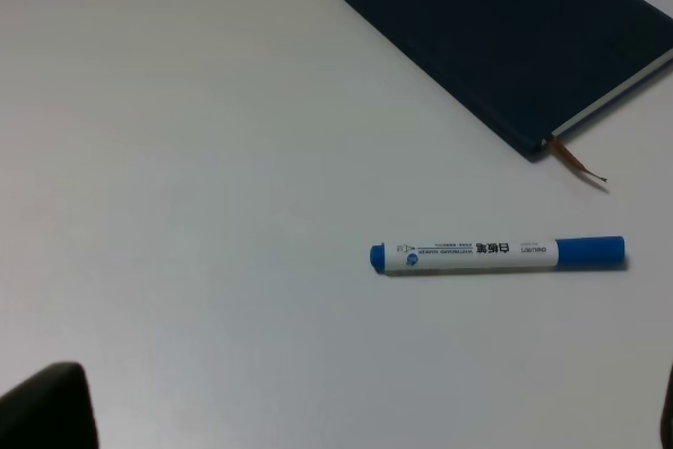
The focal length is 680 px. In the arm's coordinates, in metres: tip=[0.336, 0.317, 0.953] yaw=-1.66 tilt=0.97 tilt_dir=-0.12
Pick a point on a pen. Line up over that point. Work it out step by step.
Pen: pixel (576, 253)
Where the gripper would land: below the picture
Gap right in the picture ≈ 0.132 m
Gap up in the picture ≈ 0.155 m
Picture right, in the arm's axes = (cos(yaw), sin(yaw)) = (cos(-1.66), sin(-1.66)) = (-0.089, -0.996)
Picture up, in the arm's axes = (-sin(yaw), cos(yaw)) = (0.996, -0.089)
Move = gap right × picture right + gap up × picture up = 0.132 × (-0.089, -0.996) + 0.155 × (0.996, -0.089) = (0.143, -0.145) m
New position = tip + move = (0.336, 0.317) + (0.143, -0.145) = (0.479, 0.172) m
Length of the move = √(0.143² + (-0.145)²) = 0.204 m
Lined up before moving (within 0.02 m)? 0.204 ≥ 0.02, so no
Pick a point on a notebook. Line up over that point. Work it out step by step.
Notebook: pixel (535, 44)
Where the gripper would land: below the picture
Gap right in the picture ≈ 0.133 m
Gap up in the picture ≈ 0.320 m
Picture right, in the arm's axes = (cos(yaw), sin(yaw)) = (cos(-1.66), sin(-1.66)) = (-0.089, -0.996)
Picture up, in the arm's axes = (-sin(yaw), cos(yaw)) = (0.996, -0.089)
Move = gap right × picture right + gap up × picture up = 0.133 × (-0.089, -0.996) + 0.320 × (0.996, -0.089) = (0.307, -0.161) m
New position = tip + move = (0.336, 0.317) + (0.307, -0.161) = (0.643, 0.156) m
Length of the move = √(0.307² + (-0.161)²) = 0.347 m
Lined up before moving (within 0.02 m)? 0.347 ≥ 0.02, so no
